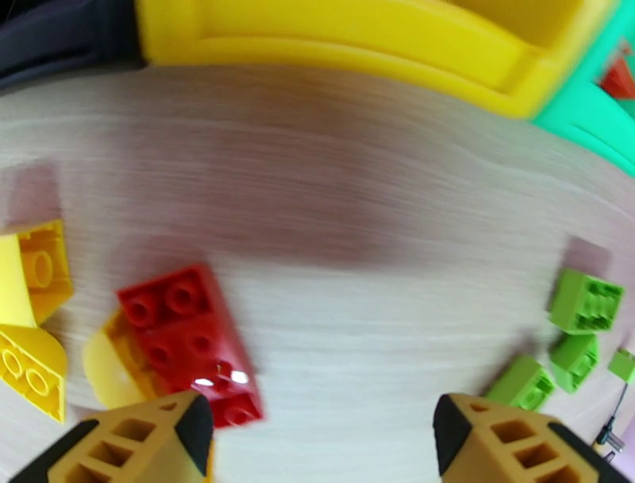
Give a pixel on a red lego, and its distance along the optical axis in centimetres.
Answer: (188, 343), 9 cm
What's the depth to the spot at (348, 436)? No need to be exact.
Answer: It's 14 cm away.
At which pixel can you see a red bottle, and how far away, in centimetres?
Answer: I don't see a red bottle.
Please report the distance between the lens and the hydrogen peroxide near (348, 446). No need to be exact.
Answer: I can't see the hydrogen peroxide here.
